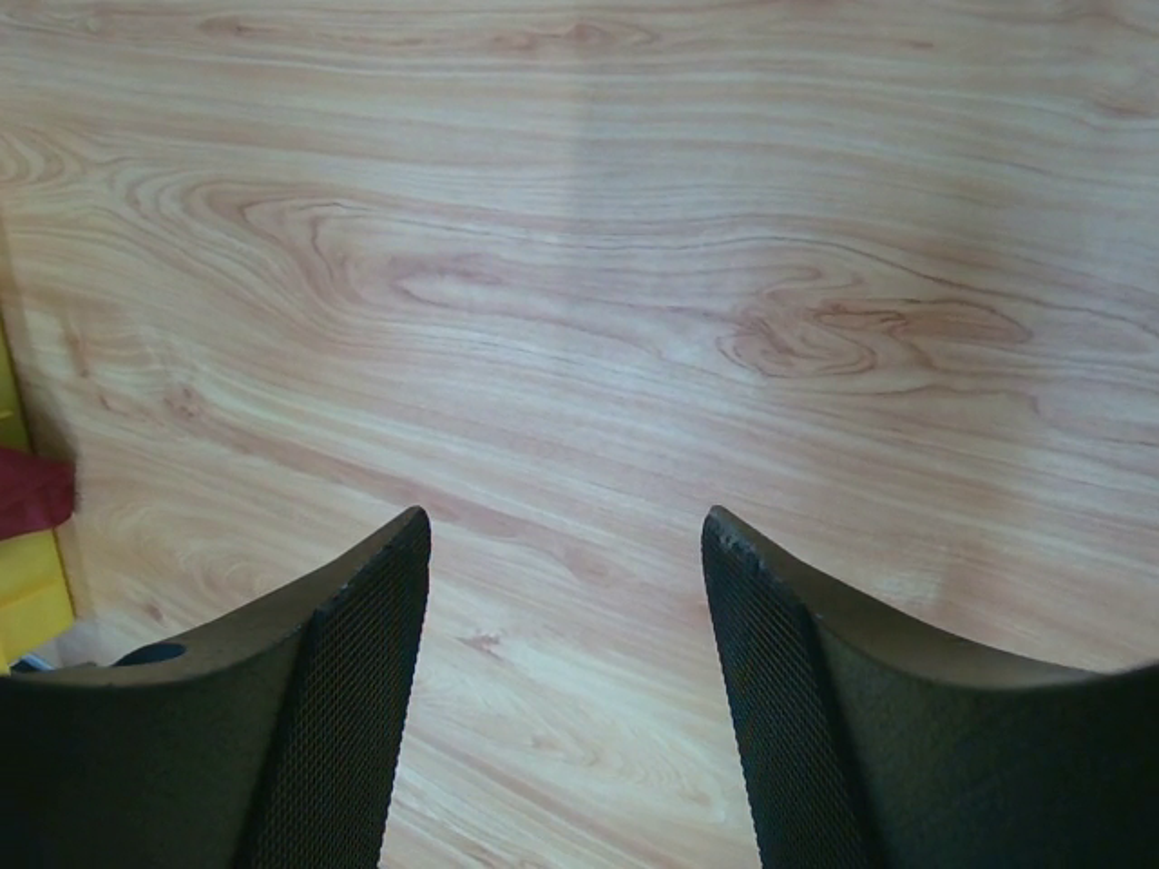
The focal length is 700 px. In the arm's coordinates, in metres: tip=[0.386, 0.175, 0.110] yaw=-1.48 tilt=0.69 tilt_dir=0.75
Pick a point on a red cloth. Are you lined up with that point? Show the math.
Red cloth: pixel (38, 489)
Going straight down, the gripper lands at: (700, 409)
Gap right in the picture ≈ -0.391 m
Gap up in the picture ≈ -0.098 m
Picture right, in the arm's axes = (cos(yaw), sin(yaw)) = (cos(-1.48), sin(-1.48)) = (0.091, -0.996)
Picture up, in the arm's axes = (-sin(yaw), cos(yaw)) = (0.996, 0.091)
Move = gap right × picture right + gap up × picture up = -0.391 × (0.091, -0.996) + (-0.098) × (0.996, 0.091) = (-0.133, 0.381) m
New position = tip + move = (0.386, 0.175) + (-0.133, 0.381) = (0.253, 0.556) m
Distance to move = √((-0.133)² + 0.381²) = 0.404 m
Lined up (within 0.02 m)? 0.404 ≥ 0.02, so no
